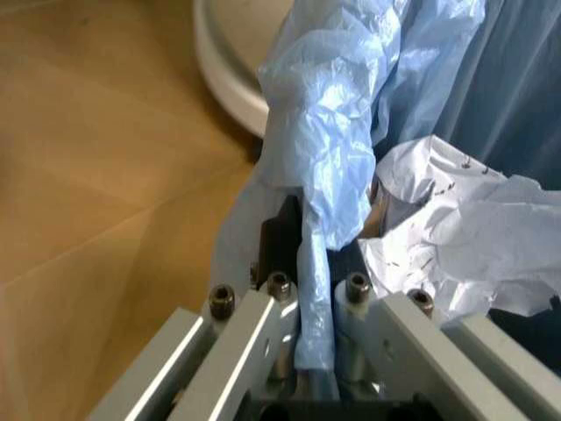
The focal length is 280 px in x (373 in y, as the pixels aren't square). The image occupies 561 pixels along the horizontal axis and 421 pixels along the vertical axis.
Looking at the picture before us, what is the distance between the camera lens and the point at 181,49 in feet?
1.869

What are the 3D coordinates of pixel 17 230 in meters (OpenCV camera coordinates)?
(-0.369, 0.020, 0.400)

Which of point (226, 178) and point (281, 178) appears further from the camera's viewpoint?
point (226, 178)

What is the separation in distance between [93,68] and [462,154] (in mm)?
587

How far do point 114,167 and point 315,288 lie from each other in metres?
0.464

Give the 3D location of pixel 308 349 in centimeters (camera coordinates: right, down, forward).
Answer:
(1.0, 3.3, 9.0)

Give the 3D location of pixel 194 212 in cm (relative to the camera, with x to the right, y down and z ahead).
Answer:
(-13.5, 0.1, 45.8)

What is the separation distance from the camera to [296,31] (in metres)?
0.133

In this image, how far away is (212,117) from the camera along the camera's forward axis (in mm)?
527

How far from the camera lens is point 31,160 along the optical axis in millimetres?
437

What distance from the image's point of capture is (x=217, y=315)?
3.48 inches

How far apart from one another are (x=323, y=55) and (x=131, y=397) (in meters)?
0.106

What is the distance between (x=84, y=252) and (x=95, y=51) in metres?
0.301

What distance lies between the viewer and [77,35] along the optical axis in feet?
1.745

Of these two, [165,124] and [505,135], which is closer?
[505,135]

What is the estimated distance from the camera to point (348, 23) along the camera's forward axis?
120 mm

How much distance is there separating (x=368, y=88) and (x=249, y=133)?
16.84 inches

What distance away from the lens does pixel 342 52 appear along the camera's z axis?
0.373ft

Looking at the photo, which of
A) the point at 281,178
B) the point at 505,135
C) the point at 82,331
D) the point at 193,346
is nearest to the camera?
the point at 193,346

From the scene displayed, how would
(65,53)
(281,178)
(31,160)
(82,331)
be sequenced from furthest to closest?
(65,53), (31,160), (82,331), (281,178)

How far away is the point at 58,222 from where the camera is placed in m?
0.414

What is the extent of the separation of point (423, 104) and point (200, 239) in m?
0.348

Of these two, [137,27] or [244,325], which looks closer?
[244,325]
